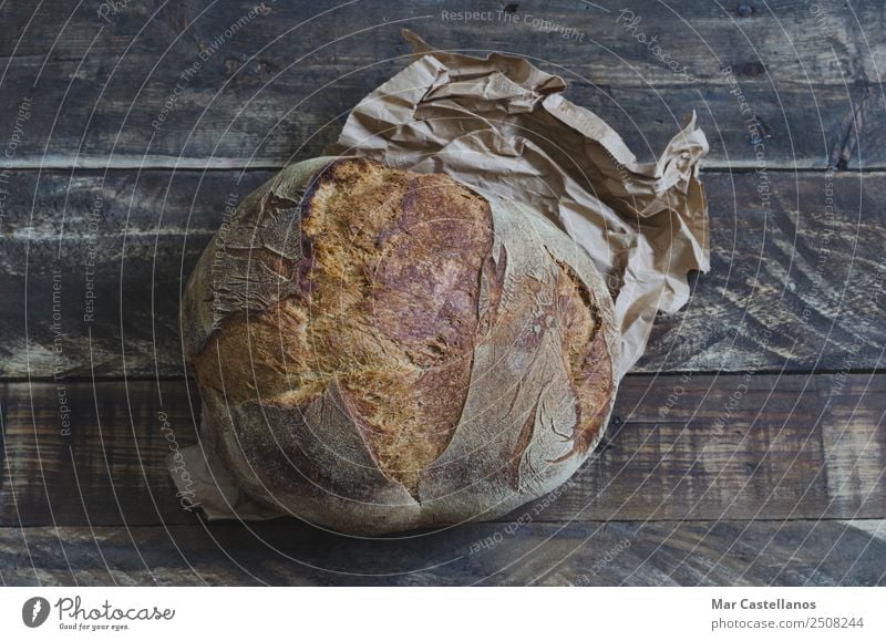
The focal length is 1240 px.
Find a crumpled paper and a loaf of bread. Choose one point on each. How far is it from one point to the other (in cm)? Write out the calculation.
Crumpled paper: at (537, 172), depth ≈ 73.3 cm
Loaf of bread: at (398, 350), depth ≈ 62.7 cm
Difference in the image plane ≈ 13.0 cm
Depth difference = 73.3 - 62.7 = 10.6 cm
Straight-line distance = √(difference in the image plane² + depth difference²) = √(13.0² + 10.6²) = 16.8 cm
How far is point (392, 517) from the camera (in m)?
0.657
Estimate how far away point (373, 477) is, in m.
0.635
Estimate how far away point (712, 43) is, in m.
0.767
